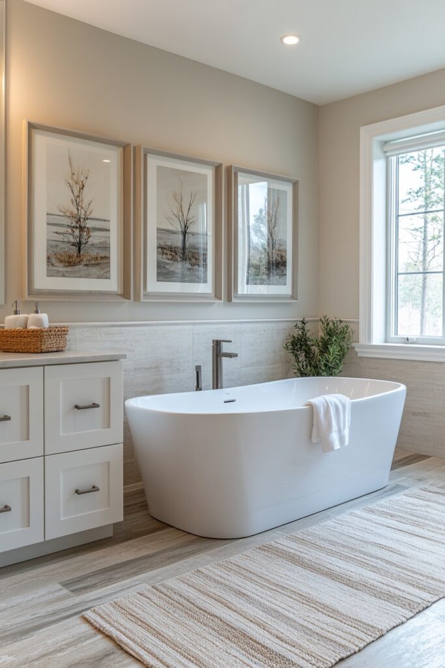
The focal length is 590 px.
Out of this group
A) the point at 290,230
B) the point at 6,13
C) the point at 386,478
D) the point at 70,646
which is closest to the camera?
the point at 70,646

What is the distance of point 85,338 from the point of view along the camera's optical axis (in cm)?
321

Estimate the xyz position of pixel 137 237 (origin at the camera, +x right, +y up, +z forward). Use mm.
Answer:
(-491, 560, 3443)

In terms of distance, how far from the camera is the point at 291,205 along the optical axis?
4410 millimetres

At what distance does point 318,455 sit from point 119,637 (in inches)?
54.0

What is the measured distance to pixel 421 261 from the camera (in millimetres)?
4258

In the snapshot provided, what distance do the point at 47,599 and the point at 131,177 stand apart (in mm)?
2235

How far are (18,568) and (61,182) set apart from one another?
1.88m

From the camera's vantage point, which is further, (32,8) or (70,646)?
(32,8)

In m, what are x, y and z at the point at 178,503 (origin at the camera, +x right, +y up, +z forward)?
(-0.20, -0.78, 2.74)

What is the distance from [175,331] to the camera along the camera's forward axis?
3.64m

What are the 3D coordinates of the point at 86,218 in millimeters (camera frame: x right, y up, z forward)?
(-735, 624, 3225)

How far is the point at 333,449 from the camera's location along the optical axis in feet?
9.50

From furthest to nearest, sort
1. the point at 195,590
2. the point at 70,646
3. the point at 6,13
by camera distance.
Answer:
the point at 6,13 > the point at 195,590 > the point at 70,646

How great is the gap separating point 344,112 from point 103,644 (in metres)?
3.96

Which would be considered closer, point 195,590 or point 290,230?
point 195,590

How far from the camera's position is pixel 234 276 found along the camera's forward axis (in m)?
3.97

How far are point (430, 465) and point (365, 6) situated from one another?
276 cm

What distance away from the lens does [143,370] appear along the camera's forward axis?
11.4 ft

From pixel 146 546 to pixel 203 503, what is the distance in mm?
303

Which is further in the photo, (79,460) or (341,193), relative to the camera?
(341,193)

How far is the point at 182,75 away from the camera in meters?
3.68

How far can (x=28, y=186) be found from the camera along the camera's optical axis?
298 cm
